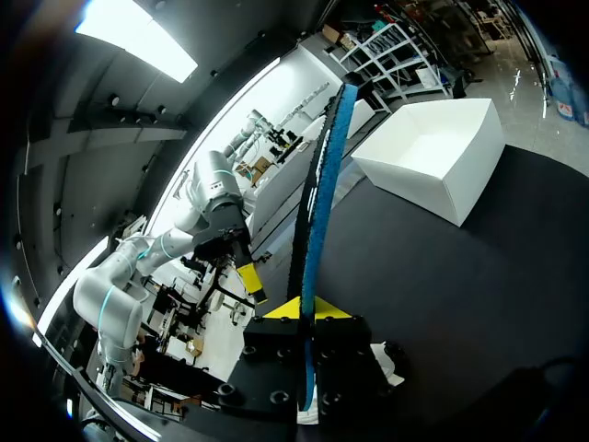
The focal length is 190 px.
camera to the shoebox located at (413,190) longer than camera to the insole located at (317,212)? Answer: Yes
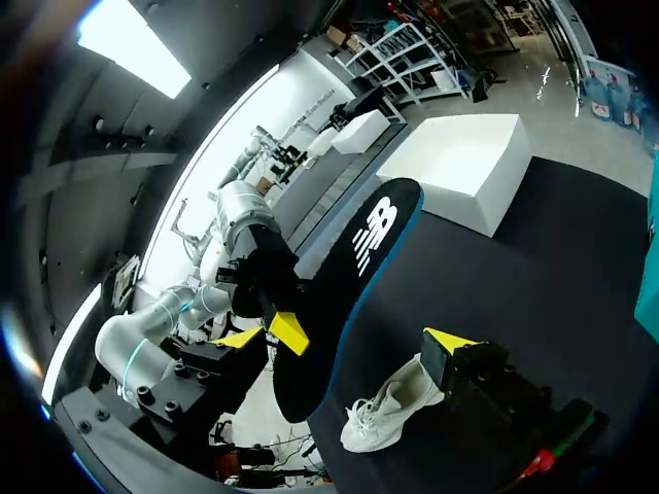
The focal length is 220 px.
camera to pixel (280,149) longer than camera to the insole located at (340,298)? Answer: Yes
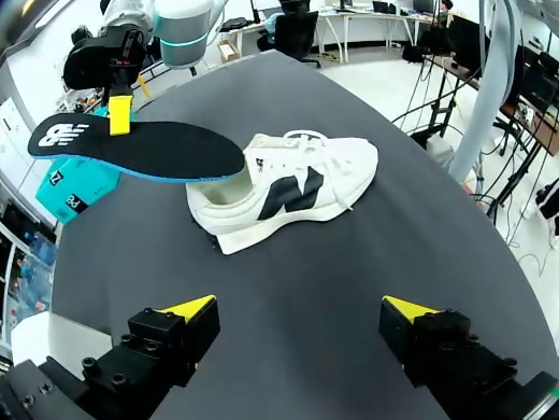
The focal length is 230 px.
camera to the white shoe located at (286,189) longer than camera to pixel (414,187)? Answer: No
